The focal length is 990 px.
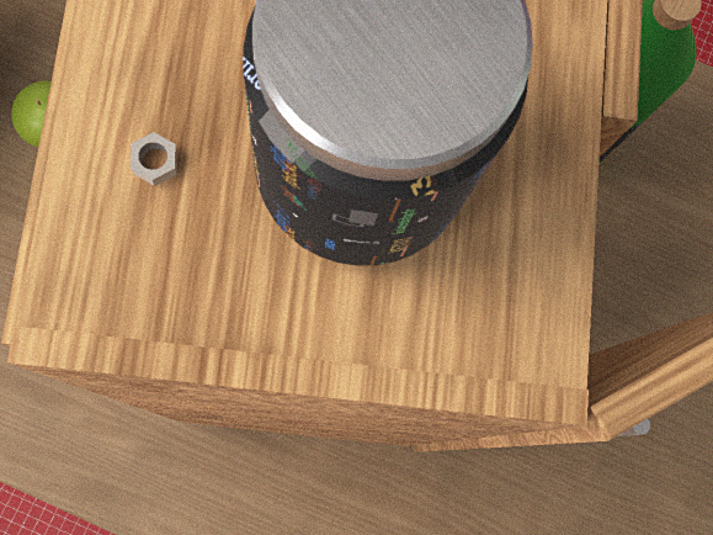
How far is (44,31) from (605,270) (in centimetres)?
60.7

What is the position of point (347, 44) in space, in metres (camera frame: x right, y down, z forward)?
(-0.002, -0.058, 0.257)

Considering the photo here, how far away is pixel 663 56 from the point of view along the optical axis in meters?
0.734

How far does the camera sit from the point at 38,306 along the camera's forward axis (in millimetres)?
360

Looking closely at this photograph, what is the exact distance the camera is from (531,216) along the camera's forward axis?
37.9 centimetres

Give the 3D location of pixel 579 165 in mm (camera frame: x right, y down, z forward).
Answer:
(87, -40, 384)

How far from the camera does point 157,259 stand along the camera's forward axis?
0.366 m

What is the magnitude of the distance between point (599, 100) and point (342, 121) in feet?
0.565

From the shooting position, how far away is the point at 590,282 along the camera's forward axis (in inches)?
14.77

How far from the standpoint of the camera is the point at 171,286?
36.4cm

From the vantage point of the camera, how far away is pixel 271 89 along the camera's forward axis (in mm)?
254

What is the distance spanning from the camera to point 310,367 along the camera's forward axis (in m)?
0.362

